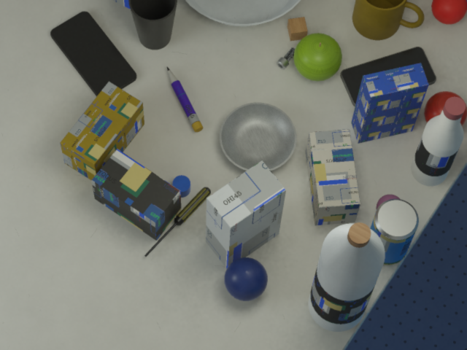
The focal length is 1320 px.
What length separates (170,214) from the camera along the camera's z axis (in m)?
2.050

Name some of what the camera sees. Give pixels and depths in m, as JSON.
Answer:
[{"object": "box", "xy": [332, 177], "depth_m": 2.039}]

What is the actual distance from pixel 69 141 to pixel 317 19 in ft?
1.601

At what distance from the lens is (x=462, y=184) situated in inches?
123.83

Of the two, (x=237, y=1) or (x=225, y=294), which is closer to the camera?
(x=225, y=294)

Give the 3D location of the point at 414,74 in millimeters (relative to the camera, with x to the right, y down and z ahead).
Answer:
(276, -153, 2011)

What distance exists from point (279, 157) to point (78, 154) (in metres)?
0.325

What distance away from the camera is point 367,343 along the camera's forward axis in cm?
298.4

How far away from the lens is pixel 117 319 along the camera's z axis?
202.0 centimetres

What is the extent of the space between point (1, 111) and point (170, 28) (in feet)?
1.007

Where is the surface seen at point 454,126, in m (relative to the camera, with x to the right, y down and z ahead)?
(0.327, -0.072, 1.952)

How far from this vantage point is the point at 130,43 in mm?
2210

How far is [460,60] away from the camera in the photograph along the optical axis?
7.262ft

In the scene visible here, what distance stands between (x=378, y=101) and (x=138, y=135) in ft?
1.311

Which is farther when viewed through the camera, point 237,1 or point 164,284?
point 237,1

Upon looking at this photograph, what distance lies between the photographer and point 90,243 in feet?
6.782

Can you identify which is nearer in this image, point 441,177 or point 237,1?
point 441,177

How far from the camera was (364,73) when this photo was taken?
2.190 metres
